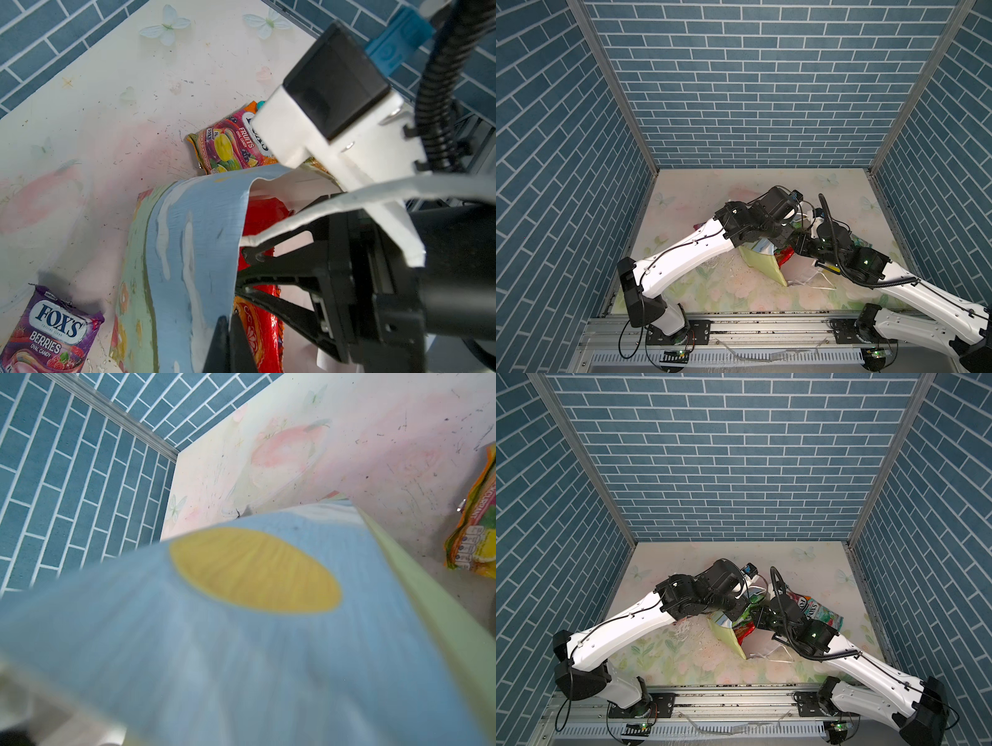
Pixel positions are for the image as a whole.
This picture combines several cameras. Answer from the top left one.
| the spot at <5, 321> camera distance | 28.8 cm |
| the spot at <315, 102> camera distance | 8.1 cm |
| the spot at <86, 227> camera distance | 34.3 cm |
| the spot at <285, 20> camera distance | 52.2 cm |
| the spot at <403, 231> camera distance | 8.7 cm |
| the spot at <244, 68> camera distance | 47.2 cm |
